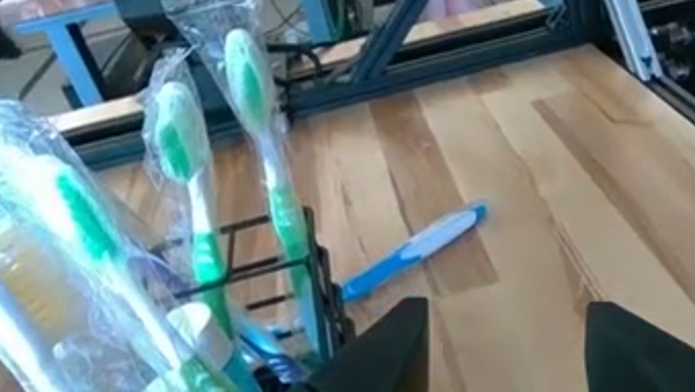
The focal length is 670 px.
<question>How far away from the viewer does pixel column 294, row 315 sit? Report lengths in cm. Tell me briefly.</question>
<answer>In this image, the depth of pixel column 294, row 315 is roughly 40.3 cm.</answer>
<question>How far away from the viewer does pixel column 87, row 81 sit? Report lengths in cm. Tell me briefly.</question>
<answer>In this image, the depth of pixel column 87, row 81 is roughly 170.5 cm.</answer>
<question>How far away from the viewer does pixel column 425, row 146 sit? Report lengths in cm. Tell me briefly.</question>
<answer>In this image, the depth of pixel column 425, row 146 is roughly 54.2 cm.</answer>
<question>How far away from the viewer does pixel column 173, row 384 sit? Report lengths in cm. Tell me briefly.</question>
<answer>In this image, the depth of pixel column 173, row 384 is roughly 19.9 cm.</answer>
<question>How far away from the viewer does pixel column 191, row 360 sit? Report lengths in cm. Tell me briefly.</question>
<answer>In this image, the depth of pixel column 191, row 360 is roughly 19.6 cm.</answer>
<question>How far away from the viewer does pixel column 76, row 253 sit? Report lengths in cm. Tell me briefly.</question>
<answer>In this image, the depth of pixel column 76, row 253 is roughly 18.0 cm.</answer>
